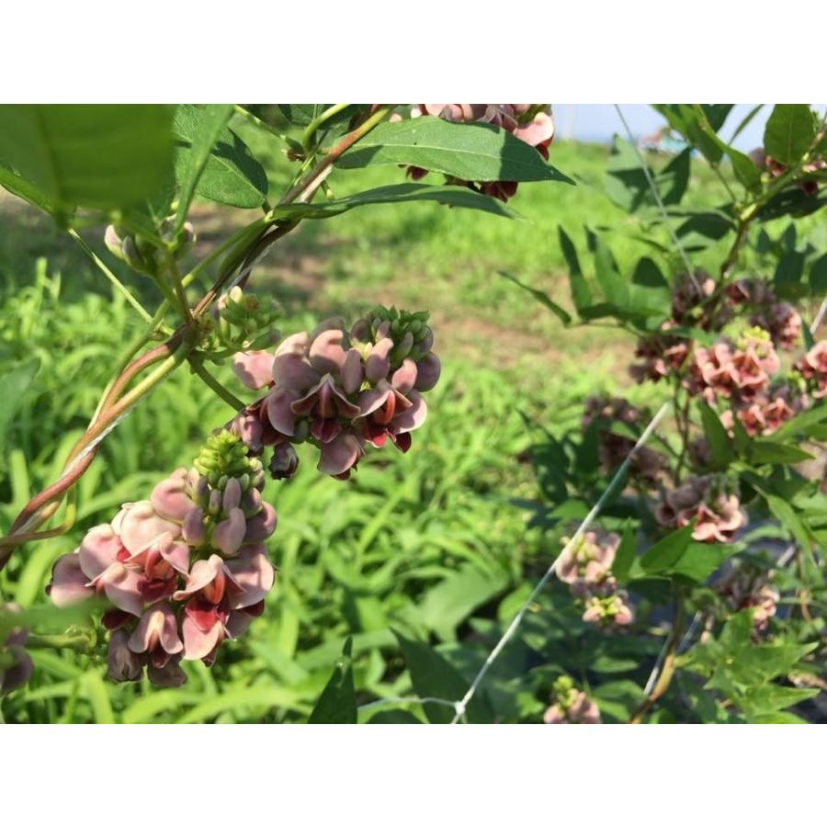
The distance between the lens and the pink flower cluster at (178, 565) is 35.0cm.
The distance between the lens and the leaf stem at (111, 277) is 39.3cm.
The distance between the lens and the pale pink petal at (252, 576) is 35.9cm.
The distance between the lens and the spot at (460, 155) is 37.8cm.
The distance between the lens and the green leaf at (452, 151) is 37.9cm.
